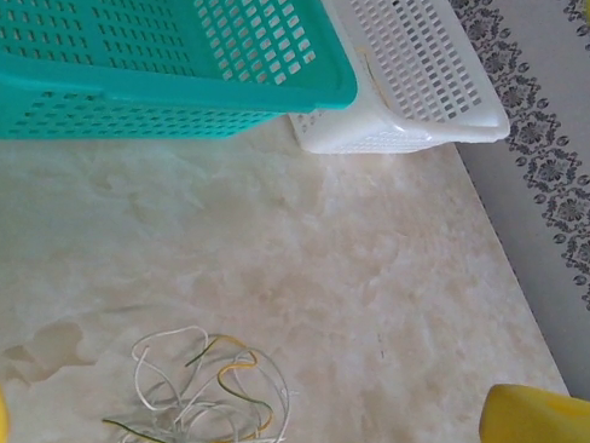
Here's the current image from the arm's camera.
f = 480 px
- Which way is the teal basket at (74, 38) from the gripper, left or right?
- Left
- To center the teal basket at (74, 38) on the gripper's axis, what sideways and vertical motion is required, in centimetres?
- Left: 11.9 cm; up: 4.9 cm
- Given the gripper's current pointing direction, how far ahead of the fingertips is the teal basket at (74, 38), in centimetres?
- 28.7 cm
